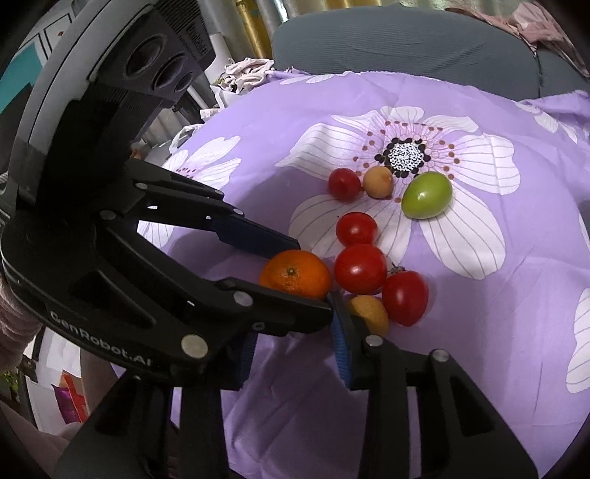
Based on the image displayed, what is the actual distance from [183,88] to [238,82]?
600 millimetres

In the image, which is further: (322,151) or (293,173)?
(322,151)

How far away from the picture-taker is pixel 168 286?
0.063 m

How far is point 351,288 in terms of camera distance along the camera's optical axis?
0.125 metres

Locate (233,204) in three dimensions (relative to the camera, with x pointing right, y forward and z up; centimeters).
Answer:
(-5.6, 19.7, 3.3)

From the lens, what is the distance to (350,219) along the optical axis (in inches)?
5.81

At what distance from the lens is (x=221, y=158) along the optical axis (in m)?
0.288

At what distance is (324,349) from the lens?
11.4 cm

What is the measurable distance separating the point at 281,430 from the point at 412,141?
0.791ft

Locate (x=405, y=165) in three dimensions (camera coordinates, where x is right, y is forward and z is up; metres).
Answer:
(0.099, 0.180, 0.068)

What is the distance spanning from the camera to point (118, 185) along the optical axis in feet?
0.272

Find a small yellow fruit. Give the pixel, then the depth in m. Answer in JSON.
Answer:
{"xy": [371, 313], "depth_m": 0.108}

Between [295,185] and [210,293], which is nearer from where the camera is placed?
[210,293]

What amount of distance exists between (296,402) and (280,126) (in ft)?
1.036

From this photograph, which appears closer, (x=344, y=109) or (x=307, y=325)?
(x=307, y=325)

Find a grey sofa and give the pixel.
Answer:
(406,41)

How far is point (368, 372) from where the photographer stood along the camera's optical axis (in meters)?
0.066

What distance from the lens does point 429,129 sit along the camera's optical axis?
0.175 metres

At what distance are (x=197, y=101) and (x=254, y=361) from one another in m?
1.448
